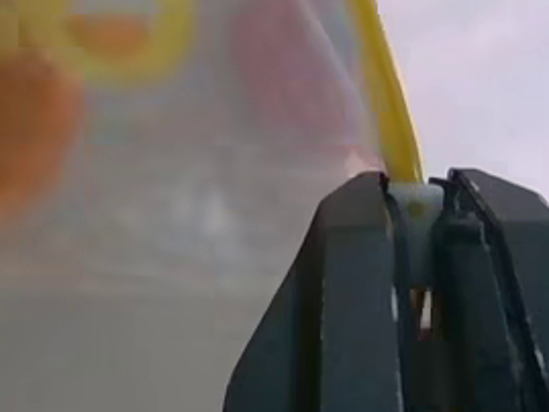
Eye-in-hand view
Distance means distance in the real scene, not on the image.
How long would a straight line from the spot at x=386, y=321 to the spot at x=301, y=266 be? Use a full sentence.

distance from the spot at x=386, y=321 to the spot at x=301, y=266 is roughly 1.2 cm

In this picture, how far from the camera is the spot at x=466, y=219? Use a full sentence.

From the viewpoint of this photo, the spot at x=466, y=219 is 8.2 cm away.

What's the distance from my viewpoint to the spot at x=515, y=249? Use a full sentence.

The z-distance from the camera to the spot at x=515, y=249 is 7.4 cm.

